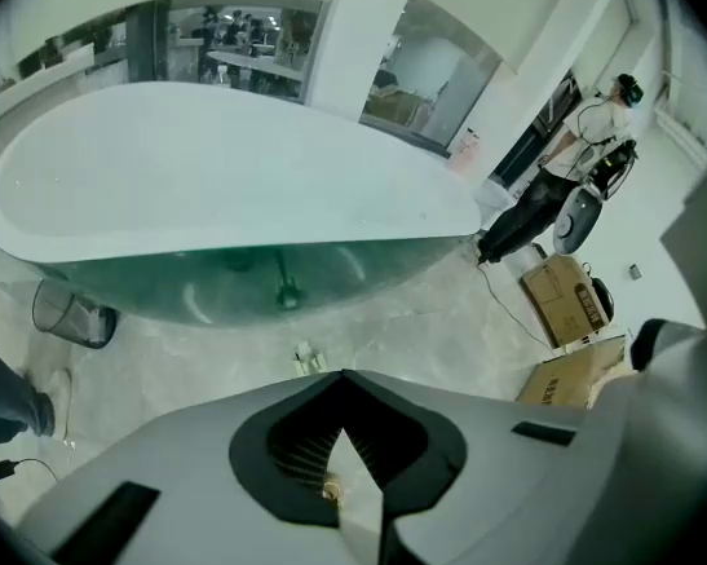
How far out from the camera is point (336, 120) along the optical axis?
1.917 ft

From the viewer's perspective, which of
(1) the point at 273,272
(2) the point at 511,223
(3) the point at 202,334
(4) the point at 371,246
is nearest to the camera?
(1) the point at 273,272

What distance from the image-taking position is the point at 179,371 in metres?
0.49

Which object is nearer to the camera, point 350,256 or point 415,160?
point 350,256

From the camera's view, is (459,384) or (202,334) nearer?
(202,334)

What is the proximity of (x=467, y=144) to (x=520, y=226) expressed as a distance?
728 millimetres

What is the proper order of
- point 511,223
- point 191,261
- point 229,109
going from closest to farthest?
point 191,261
point 229,109
point 511,223

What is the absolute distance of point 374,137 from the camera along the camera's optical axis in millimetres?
662

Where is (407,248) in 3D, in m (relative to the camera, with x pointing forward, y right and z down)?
(0.375, 0.107, -0.066)

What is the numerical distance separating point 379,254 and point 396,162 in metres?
0.62

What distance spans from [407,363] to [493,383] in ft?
1.95

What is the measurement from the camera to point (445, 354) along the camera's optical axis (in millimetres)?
883

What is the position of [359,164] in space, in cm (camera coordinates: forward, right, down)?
(72.0, 2.9, -48.1)

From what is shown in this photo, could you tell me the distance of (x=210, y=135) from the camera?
450mm

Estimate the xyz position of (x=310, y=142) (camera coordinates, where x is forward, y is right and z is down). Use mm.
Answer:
(613, -155, -516)

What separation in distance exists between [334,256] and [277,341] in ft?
1.72

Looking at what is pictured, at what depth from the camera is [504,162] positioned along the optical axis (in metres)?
1.36

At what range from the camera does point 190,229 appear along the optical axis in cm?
15.6

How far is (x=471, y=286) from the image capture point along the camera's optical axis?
122.2 cm

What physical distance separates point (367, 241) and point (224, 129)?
0.65 m

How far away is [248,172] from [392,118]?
3.149 feet

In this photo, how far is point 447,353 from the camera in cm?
89.3

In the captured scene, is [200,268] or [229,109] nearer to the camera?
[200,268]
